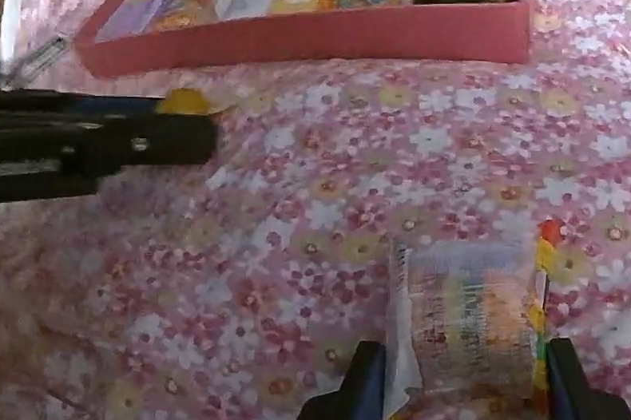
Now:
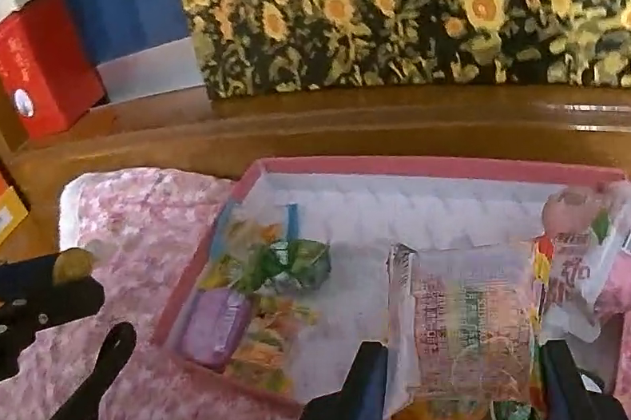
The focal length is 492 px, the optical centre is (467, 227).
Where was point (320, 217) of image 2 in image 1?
out of view
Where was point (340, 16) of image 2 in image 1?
out of view
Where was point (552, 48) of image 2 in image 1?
out of view
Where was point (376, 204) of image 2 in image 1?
out of view
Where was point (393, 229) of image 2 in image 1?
out of view
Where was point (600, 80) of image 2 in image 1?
out of view
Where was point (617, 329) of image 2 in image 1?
out of view
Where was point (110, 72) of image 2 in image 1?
out of view
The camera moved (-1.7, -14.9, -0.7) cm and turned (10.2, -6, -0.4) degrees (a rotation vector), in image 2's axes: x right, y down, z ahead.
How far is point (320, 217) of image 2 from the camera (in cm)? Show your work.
In image 1: out of view, so can't triangulate
Depth by eye ~ 34.8 cm
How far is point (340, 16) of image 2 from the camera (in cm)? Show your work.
In image 1: out of view, so can't triangulate
Depth by eye ~ 33.5 cm
